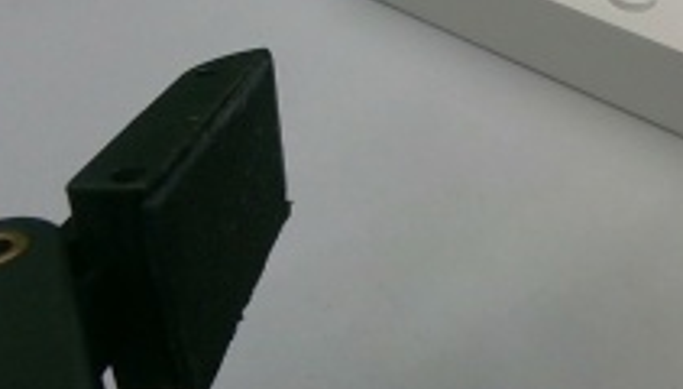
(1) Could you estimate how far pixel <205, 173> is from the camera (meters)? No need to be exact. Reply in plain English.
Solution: Measured from the camera, pixel <205, 173> is 0.09 meters away.
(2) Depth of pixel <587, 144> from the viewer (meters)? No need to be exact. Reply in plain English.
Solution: The range from the camera to pixel <587, 144> is 0.21 meters.
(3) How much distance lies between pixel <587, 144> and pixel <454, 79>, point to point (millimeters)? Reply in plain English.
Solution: Measured in 3D, the distance from pixel <587, 144> to pixel <454, 79> is 51 millimeters.
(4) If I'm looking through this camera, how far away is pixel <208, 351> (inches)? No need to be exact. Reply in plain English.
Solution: The depth of pixel <208, 351> is 3 inches.
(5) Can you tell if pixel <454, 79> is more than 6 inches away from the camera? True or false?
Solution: true
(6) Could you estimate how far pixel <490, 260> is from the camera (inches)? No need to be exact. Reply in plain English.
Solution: Pixel <490, 260> appears at a camera distance of 7 inches.
